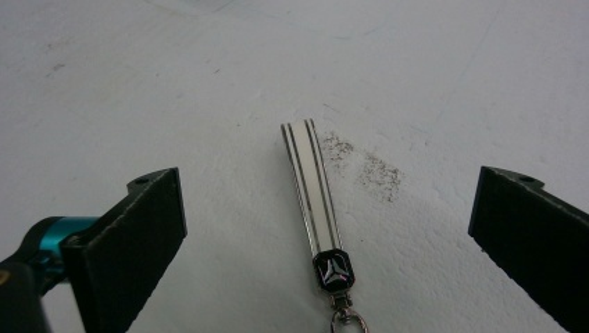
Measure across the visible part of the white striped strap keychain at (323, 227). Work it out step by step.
Actual size ≈ 1.3 cm
Edge pixels: (307, 232), (335, 225)
Size in the image = sqrt((335 - 307)^2 + (232 - 225)^2) = 29 px
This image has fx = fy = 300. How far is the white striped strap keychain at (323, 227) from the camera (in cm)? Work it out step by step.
Depth = focal length * actual size / size in the image = 300 * 1.3 / 29 = 13.4 cm
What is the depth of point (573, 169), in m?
0.157
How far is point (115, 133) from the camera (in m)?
0.187
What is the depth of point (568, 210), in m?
0.063
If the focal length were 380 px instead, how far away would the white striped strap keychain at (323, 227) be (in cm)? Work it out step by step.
Depth = focal length * actual size / size in the image = 380 * 1.3 / 29 = 17.0 cm
